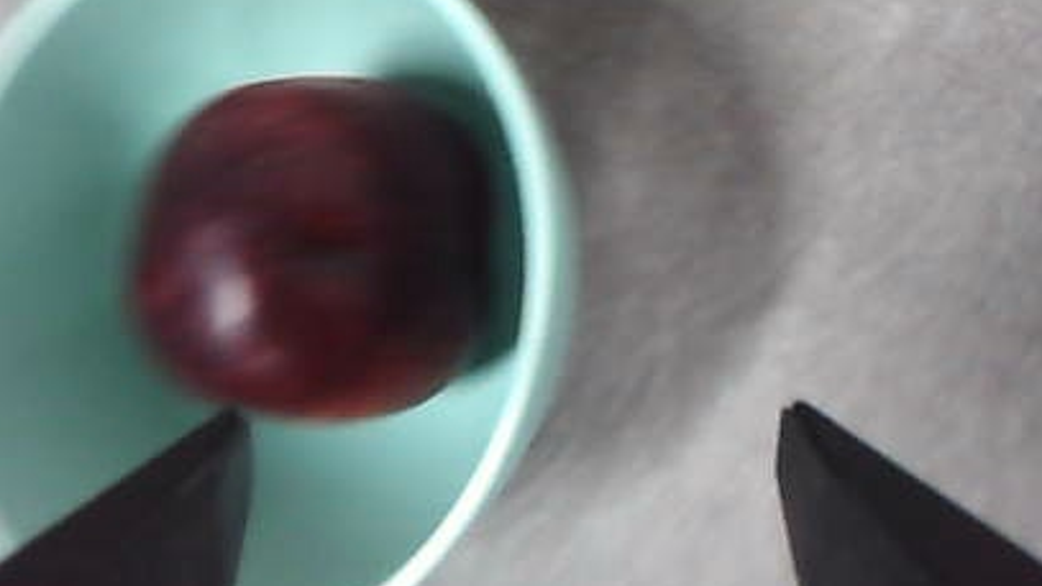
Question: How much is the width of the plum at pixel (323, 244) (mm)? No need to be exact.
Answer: I'd estimate 57 millimeters.

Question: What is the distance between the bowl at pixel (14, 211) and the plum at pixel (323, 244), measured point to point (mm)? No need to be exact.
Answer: Best guess: 65 millimeters.

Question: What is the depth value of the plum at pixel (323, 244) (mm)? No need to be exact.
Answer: Estimated at 172 millimeters.

